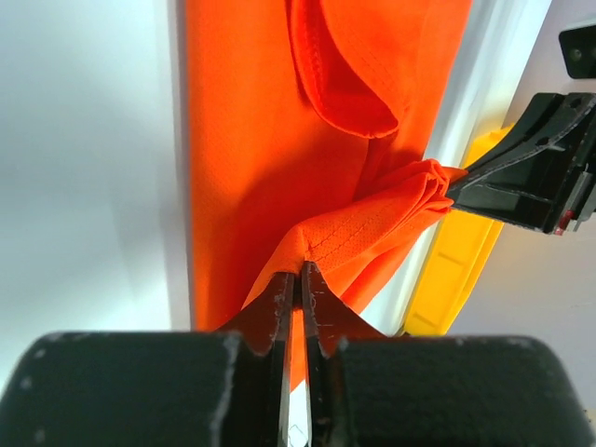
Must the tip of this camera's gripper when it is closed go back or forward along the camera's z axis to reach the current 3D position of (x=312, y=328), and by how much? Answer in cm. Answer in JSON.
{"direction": "back", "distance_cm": 6.8}

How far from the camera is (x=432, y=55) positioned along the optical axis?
21.3 centimetres

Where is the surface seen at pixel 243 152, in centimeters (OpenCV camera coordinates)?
(-2.3, -2.7, 14.3)

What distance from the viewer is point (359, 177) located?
0.218 m

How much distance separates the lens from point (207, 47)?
0.113 meters

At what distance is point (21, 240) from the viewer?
9.5cm

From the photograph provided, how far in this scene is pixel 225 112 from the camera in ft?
0.419

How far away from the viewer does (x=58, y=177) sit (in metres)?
0.095

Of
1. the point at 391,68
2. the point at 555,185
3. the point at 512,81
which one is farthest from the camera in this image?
the point at 512,81

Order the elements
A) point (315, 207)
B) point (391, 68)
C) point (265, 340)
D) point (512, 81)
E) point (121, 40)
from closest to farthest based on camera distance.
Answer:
1. point (265, 340)
2. point (121, 40)
3. point (391, 68)
4. point (315, 207)
5. point (512, 81)

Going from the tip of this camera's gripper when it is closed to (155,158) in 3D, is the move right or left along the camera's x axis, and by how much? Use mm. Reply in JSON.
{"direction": "left", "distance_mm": 45}

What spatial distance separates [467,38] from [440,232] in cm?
30.2

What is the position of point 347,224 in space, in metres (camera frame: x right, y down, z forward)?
(0.022, 0.002, 0.176)

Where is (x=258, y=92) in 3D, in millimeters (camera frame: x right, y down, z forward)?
(-17, -49, 138)

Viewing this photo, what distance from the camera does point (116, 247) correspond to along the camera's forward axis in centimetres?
11.9

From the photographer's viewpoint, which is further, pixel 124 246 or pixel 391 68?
pixel 391 68

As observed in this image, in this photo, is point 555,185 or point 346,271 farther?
point 555,185

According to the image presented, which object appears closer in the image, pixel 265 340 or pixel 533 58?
pixel 265 340

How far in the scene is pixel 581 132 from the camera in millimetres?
251

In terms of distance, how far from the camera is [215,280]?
161 millimetres

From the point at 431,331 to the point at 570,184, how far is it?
412mm

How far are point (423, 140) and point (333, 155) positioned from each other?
79 millimetres

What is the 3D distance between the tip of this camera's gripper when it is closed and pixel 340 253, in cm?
3.0

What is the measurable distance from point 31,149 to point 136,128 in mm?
28

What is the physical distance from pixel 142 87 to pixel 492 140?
0.505 metres

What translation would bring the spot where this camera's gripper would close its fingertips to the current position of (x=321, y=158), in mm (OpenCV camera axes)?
(12, -50, 39)

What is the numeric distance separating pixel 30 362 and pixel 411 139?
0.739 ft
